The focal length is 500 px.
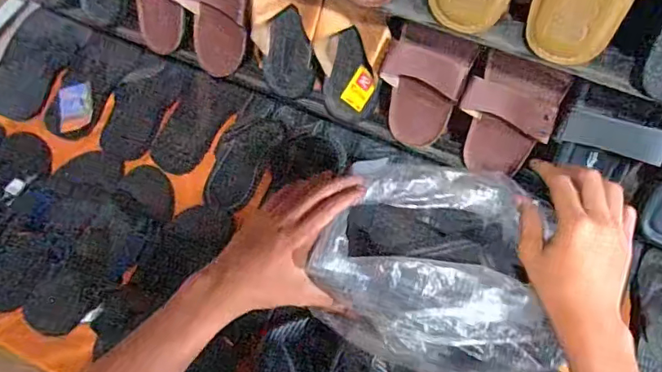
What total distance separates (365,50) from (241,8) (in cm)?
19.5

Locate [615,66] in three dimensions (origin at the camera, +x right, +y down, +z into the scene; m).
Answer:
(0.280, -0.118, 0.479)

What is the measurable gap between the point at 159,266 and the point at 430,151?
436 mm

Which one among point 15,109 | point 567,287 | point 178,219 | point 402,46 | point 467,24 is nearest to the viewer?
point 567,287

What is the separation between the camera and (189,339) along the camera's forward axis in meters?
0.439

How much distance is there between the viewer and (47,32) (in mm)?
918

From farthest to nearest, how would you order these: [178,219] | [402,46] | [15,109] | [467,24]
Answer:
[15,109] > [178,219] > [402,46] > [467,24]

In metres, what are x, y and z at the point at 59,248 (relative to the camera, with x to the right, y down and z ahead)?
(-0.409, 0.094, 0.761)

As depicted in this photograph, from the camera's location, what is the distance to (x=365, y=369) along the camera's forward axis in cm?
66.1

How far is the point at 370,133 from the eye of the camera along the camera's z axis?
0.752 metres

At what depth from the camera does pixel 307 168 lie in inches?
30.83

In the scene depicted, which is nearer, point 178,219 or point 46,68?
point 178,219

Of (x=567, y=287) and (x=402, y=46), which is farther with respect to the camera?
(x=402, y=46)

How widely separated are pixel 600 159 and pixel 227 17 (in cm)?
55.1

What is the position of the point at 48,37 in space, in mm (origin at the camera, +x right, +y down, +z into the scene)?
(-514, -272, 918)

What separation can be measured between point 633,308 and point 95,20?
0.969 metres

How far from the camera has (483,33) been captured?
51.8 centimetres

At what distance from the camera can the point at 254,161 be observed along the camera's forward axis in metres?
0.814

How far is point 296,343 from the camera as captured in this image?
66.6cm

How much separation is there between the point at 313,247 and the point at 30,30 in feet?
2.508

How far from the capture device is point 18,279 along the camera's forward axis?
732mm

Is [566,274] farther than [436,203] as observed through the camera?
No

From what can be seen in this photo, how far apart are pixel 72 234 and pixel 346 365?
466 millimetres
